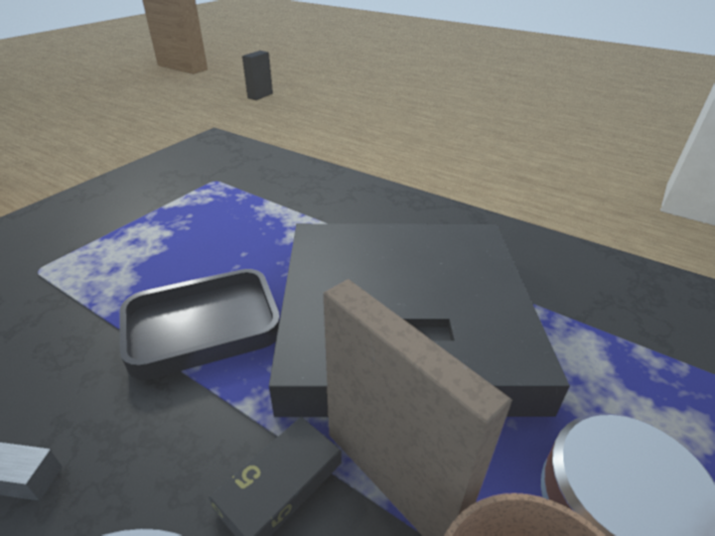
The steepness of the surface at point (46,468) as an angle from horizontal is 90 deg.
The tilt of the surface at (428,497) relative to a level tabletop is 90 deg.
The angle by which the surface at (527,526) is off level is 89 deg.
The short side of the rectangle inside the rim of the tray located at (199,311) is 7.4 cm.
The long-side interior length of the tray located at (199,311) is 10.8 cm.
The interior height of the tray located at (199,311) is 1.2 cm.
